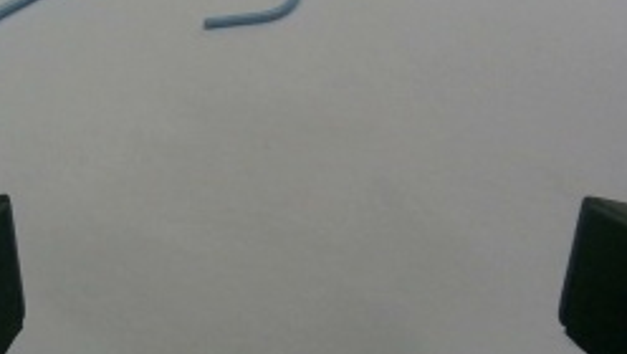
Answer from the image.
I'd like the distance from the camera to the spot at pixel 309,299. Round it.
~19 centimeters
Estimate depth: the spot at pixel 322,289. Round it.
~20 centimeters
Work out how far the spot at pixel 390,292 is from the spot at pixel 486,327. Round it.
~3 centimeters
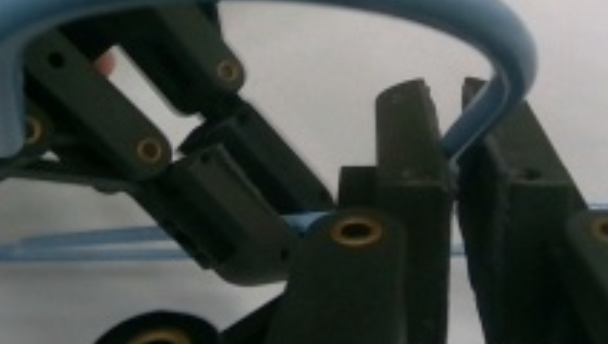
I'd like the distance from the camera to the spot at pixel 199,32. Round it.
~15 centimeters
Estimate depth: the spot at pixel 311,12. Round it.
~33 centimeters
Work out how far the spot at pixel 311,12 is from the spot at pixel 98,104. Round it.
~22 centimeters
